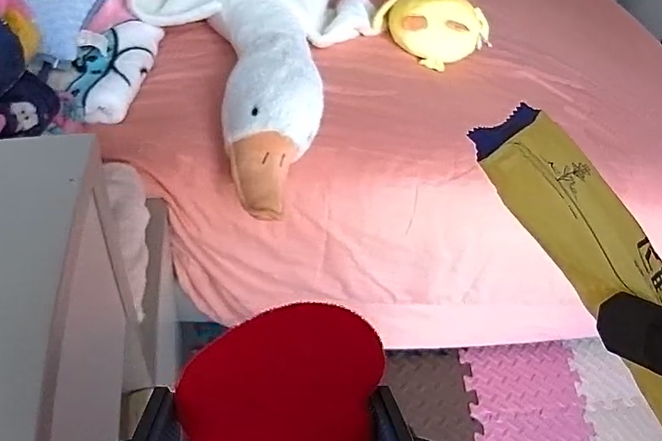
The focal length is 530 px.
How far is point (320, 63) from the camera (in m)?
0.831
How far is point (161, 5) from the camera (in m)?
0.784
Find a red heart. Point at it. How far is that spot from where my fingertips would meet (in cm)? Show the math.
Where the fingertips would meet: pixel (273, 423), depth ≈ 13.1 cm
Red heart: pixel (281, 404), depth ≈ 10.4 cm
Forward = object depth - fingertip depth = 10.4 - 13.1 = -2.7 cm
Right of the fingertips ≈ 0.2 cm
Down from the fingertips ≈ -1.1 cm
Total distance = sqrt(forward^2 + right^2 + down^2) = sqrt((-2.7)^2 + 0.2^2 + (-1.1)^2) = 2.9 cm
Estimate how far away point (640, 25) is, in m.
1.229
